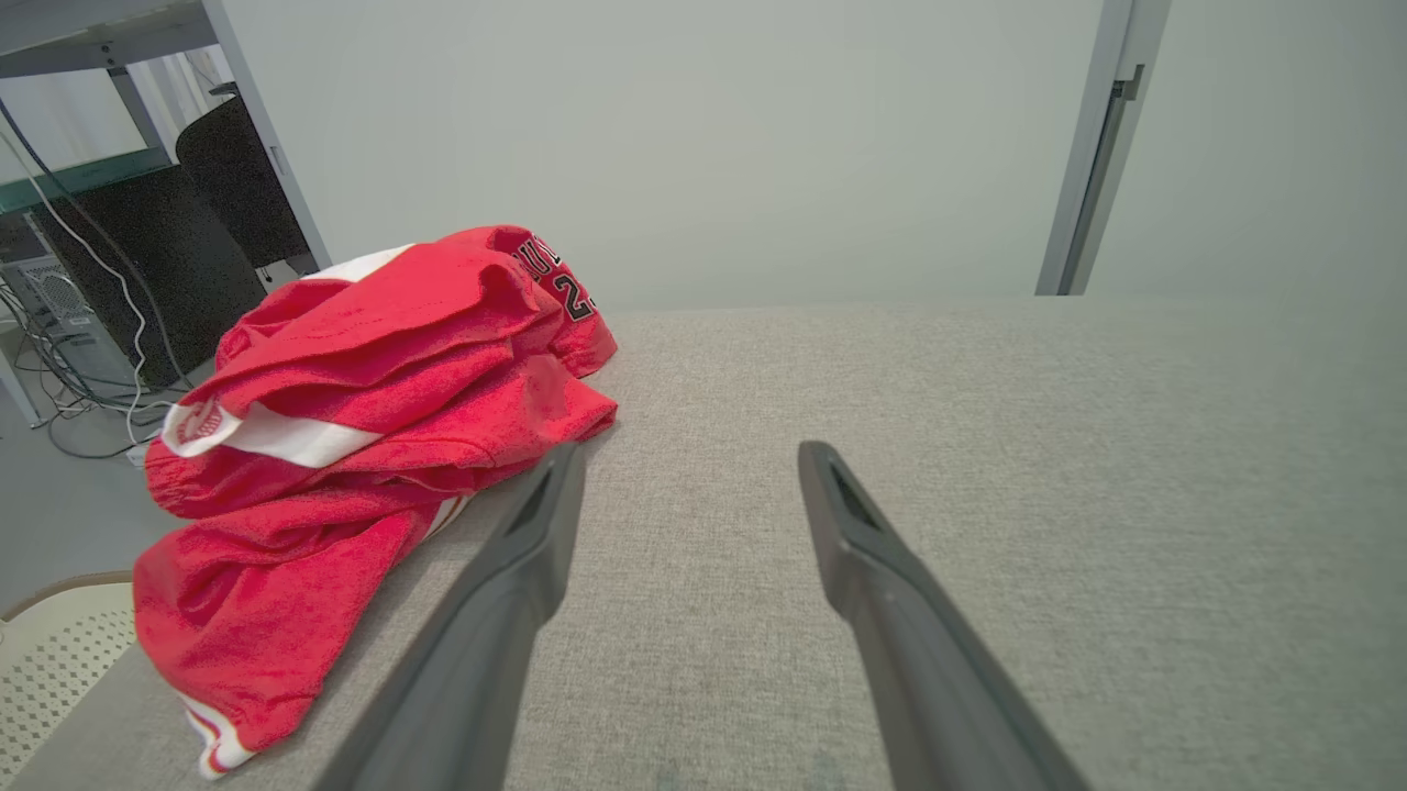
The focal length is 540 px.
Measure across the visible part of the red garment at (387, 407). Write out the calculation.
Real span ≈ 26.0 cm
Endpoints: (143, 644), (551, 250)
Span in pixels = √((551 - 143)² + (644 - 250)²) = 567 px
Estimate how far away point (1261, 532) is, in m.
0.196
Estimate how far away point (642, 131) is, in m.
0.626
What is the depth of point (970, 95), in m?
0.569
